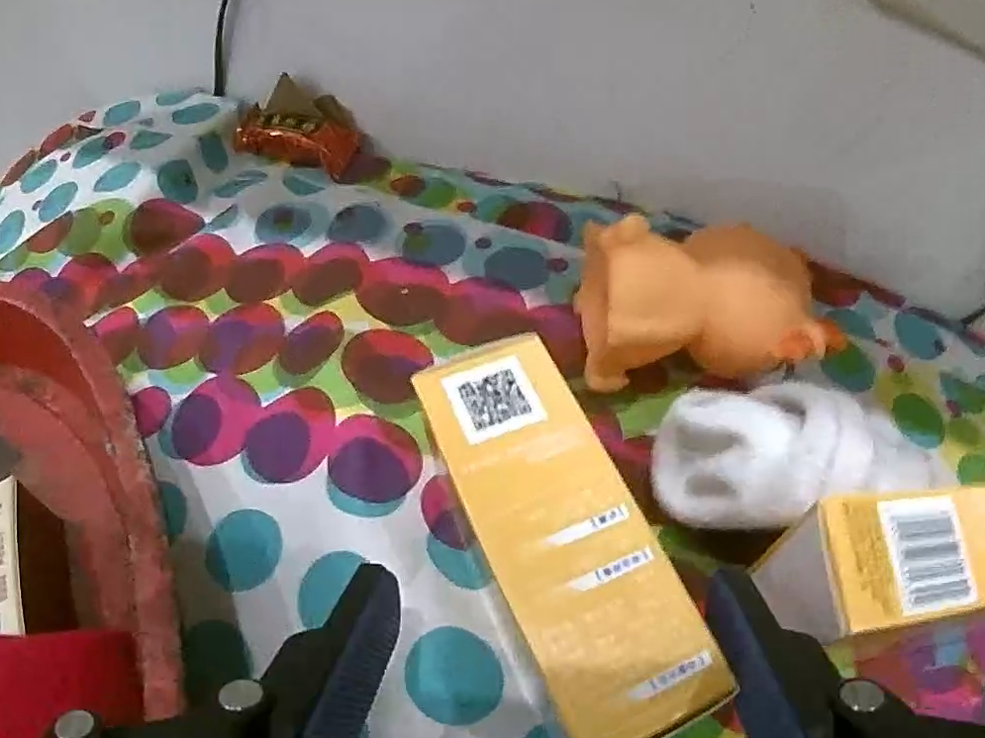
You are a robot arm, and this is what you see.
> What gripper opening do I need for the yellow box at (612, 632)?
Maybe 3.0 centimeters.
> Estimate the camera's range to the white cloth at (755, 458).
It's about 13.3 centimeters away.
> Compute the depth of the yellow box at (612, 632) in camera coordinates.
Estimated at 9.9 centimeters.
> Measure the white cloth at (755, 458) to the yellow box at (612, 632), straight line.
I'd say 5.6 centimeters.
